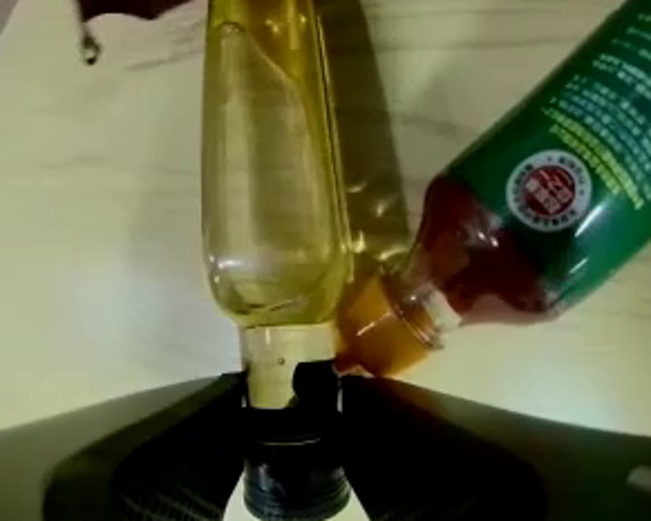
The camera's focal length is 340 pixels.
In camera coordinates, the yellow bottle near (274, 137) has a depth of 9 cm.
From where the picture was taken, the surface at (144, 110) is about 17 cm away.
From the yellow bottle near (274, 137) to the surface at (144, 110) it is 13 cm.
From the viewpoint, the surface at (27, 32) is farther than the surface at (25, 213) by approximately 3 cm.
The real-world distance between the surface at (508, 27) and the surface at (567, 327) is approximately 13 cm.
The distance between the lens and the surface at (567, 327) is 12 cm.
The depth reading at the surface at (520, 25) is 13 cm.
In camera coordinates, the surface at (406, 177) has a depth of 14 cm.
